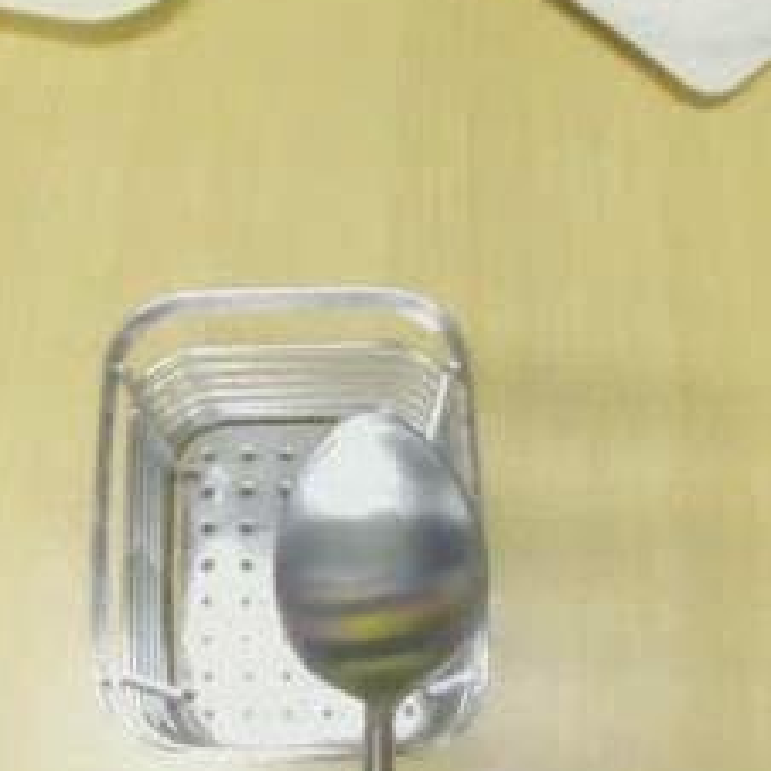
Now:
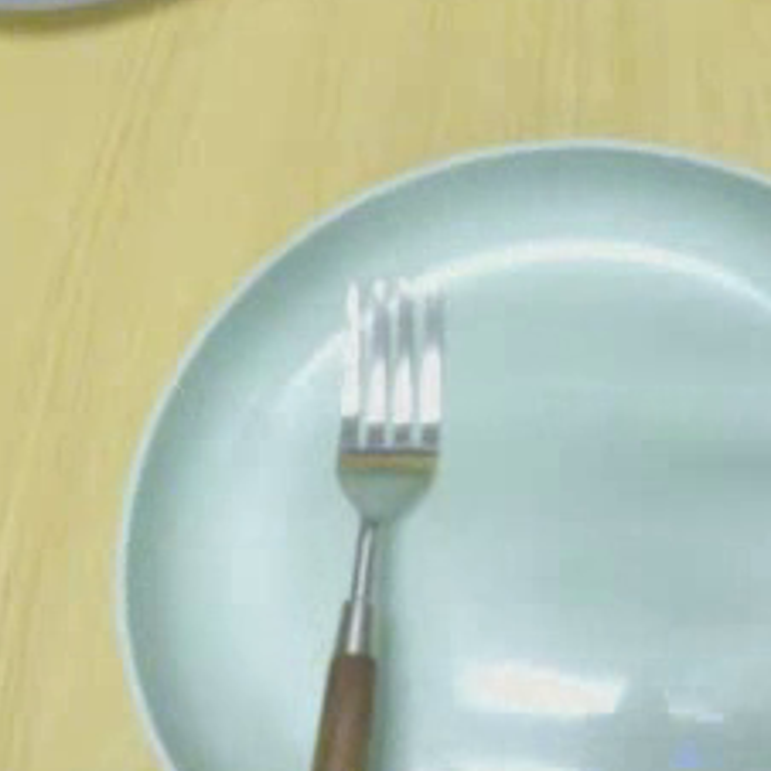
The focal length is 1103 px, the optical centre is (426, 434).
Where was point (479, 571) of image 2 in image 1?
out of view
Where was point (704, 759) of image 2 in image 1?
out of view
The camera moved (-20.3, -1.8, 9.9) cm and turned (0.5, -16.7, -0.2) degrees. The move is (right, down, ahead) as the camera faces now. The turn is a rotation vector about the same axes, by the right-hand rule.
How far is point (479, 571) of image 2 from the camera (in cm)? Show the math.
In image 1: out of view, so can't triangulate
Depth by eye ≈ 25.5 cm
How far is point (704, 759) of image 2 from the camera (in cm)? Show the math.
In image 1: out of view, so can't triangulate
Depth by eye ≈ 23.1 cm
